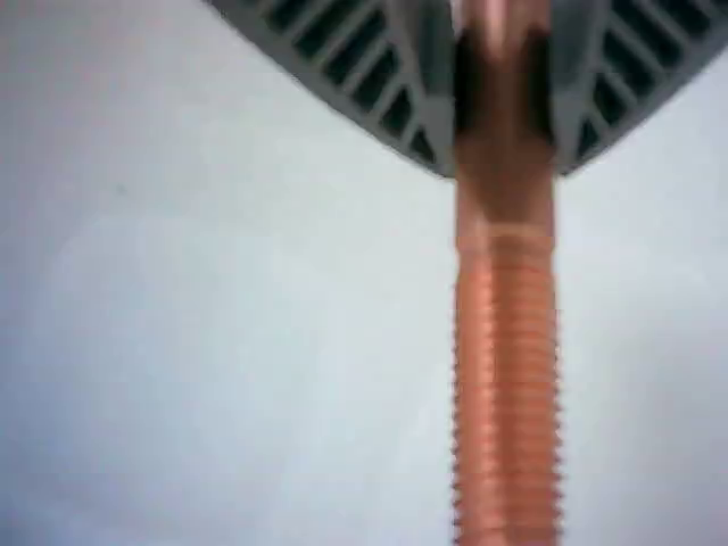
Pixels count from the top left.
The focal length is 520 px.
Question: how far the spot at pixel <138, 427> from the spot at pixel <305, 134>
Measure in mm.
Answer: approximately 124 mm

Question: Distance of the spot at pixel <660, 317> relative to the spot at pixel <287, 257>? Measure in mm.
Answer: approximately 134 mm

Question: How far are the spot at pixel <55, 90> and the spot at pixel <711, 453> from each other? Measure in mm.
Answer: approximately 269 mm

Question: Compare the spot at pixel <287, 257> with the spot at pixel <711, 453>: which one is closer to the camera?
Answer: the spot at pixel <287, 257>

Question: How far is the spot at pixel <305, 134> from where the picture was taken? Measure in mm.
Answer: approximately 161 mm

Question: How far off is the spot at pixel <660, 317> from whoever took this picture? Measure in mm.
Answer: approximately 186 mm

